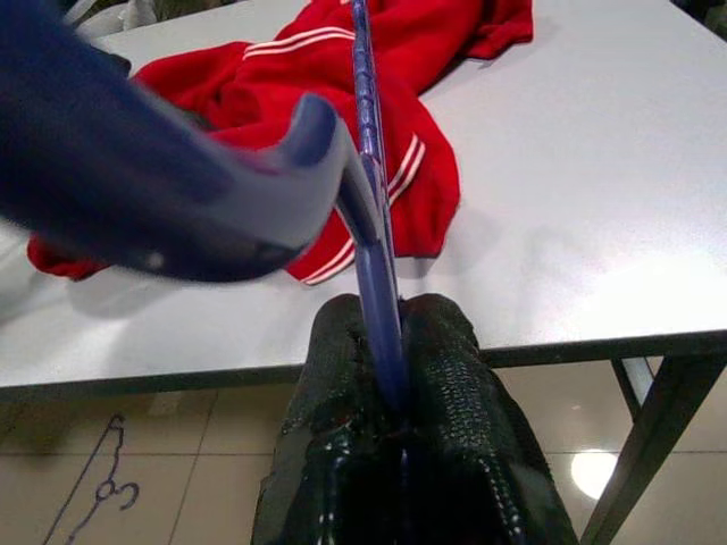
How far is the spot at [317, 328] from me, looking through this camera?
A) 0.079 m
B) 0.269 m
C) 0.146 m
A
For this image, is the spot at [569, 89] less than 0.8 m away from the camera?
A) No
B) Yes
B
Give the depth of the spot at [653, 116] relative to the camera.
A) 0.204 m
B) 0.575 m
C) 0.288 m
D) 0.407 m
C
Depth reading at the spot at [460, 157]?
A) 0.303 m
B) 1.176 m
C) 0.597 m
A
